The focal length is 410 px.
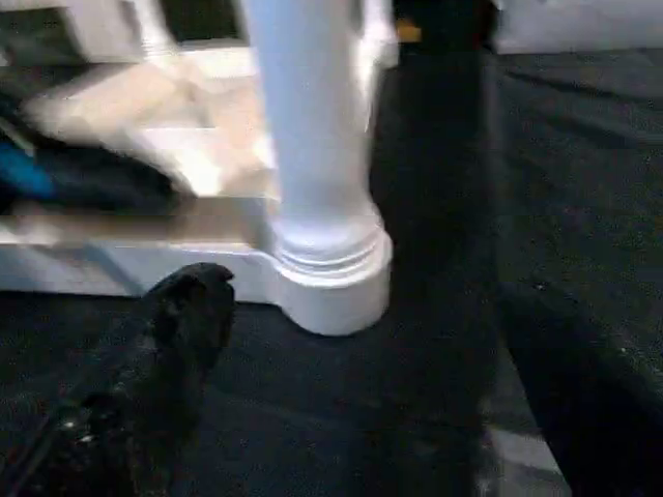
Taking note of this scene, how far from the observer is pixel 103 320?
0.222 m

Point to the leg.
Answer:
[311,125]

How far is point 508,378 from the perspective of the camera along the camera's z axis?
6.63 inches

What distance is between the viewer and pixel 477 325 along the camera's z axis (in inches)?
7.54

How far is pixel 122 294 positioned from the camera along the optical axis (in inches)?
9.35

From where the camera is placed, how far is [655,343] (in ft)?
0.553

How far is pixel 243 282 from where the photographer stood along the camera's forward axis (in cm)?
21.6
